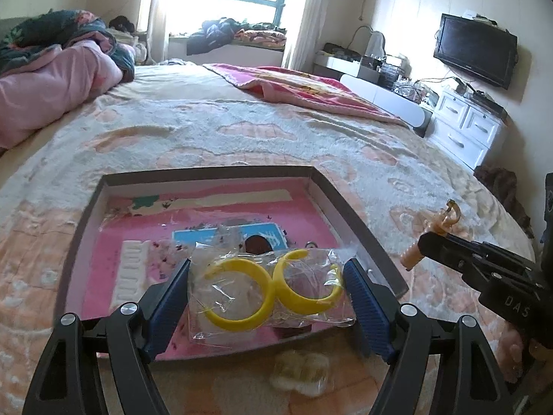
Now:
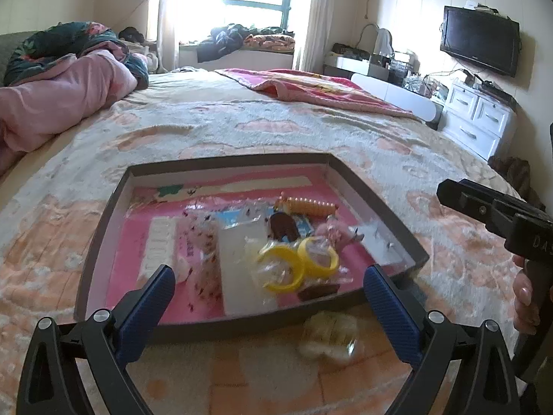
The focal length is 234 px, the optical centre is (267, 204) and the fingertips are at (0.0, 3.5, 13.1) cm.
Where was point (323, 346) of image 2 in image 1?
[294, 381]
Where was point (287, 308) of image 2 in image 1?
[261, 346]
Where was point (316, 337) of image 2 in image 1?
[287, 372]
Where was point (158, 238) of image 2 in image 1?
[131, 257]
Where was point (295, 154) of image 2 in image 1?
[277, 166]
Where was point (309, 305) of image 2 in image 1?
[283, 343]
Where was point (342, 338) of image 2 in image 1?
[313, 375]
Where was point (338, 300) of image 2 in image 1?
[311, 337]
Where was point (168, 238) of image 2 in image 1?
[141, 257]
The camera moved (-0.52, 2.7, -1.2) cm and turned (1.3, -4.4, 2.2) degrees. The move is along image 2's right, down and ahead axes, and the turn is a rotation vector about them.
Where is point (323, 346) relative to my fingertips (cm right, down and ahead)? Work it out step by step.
Same point in image 1: (294, 381)
Lens distortion: too large to triangulate
Depth by eye ≈ 12.9 cm
Right of the camera ≈ 3.7 cm
Down from the camera ≈ 9.3 cm
Offset = (right, down, depth) − fingertips = (3.7, 9.3, 12.9) − (0.0, 3.5, 13.1) = (3.7, 5.8, -0.2) cm
Between the fingers? no
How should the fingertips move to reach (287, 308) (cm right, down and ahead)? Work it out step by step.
Same point in image 1: (261, 346)
Lens distortion: too large to triangulate
Depth by eye ≈ 13.6 cm
Right of the camera ≈ 1.2 cm
Down from the camera ≈ 6.6 cm
Offset = (right, down, depth) − fingertips = (1.2, 6.6, 13.6) − (0.0, 3.5, 13.1) = (1.2, 3.1, 0.5) cm
Between the fingers? no
